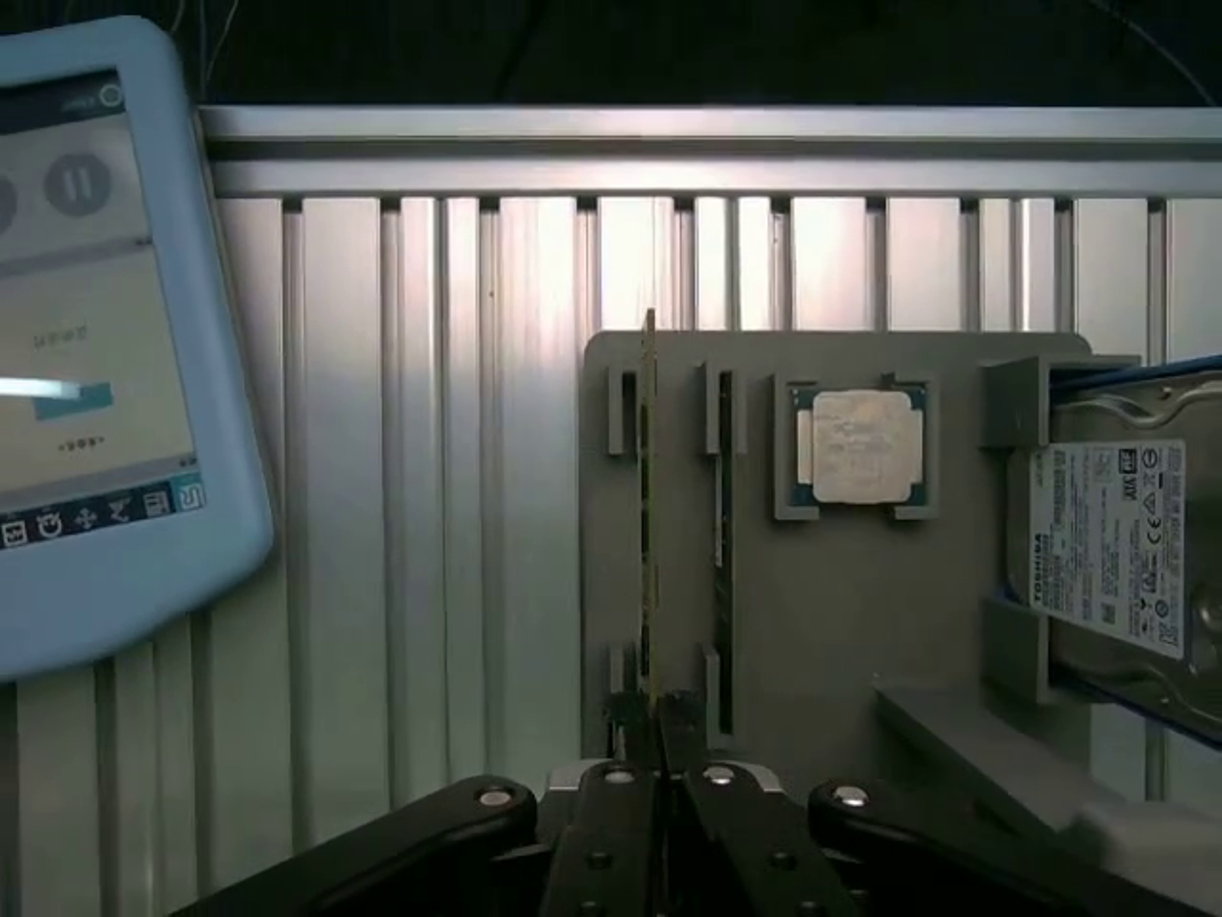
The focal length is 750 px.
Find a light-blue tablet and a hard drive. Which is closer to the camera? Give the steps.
Light-blue tablet: pixel (134, 486), depth: about 26.8 cm
Hard drive: pixel (1114, 514), depth: about 23.4 cm
Comparison: 23.4 < 26.8
Answer: hard drive
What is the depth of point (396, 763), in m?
0.306
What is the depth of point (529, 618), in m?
0.305
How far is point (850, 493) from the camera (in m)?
0.287
